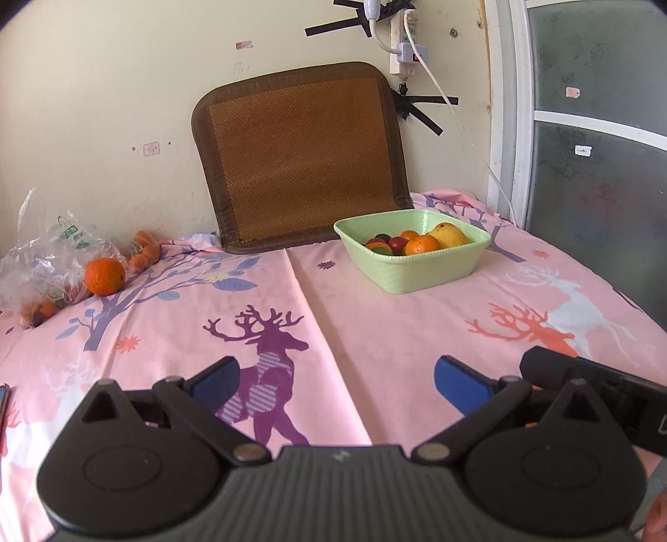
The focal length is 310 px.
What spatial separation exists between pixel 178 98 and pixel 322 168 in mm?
318

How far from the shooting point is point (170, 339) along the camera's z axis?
0.30 meters

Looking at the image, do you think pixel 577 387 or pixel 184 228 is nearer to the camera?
pixel 577 387

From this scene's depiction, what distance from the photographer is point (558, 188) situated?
0.51 metres

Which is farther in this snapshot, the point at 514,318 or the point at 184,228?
the point at 184,228

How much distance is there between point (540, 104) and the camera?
47.2cm

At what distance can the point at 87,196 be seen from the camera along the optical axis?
459 millimetres

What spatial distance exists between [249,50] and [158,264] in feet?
1.44

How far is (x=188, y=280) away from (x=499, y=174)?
70.1cm

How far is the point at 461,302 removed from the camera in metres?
0.33

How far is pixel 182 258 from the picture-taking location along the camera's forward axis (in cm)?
52.5

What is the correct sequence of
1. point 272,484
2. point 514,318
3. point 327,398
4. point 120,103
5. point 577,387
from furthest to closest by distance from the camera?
point 120,103
point 514,318
point 327,398
point 577,387
point 272,484

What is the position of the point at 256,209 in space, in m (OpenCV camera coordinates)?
(-0.163, -0.150, 0.571)

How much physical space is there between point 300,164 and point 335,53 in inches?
9.46

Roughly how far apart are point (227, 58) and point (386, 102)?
12.58 inches

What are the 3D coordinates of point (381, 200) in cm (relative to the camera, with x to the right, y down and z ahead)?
(8.1, -17.7, 61.7)

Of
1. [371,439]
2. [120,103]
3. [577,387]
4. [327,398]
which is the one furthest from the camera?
[120,103]

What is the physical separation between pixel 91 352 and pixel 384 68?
682 mm

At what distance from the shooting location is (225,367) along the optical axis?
0.12 metres

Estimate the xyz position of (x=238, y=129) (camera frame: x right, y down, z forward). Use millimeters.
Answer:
(-188, -286, 493)

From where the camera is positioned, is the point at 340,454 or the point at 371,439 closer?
the point at 340,454

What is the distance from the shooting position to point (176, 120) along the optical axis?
0.46 meters

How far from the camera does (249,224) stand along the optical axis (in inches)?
22.75
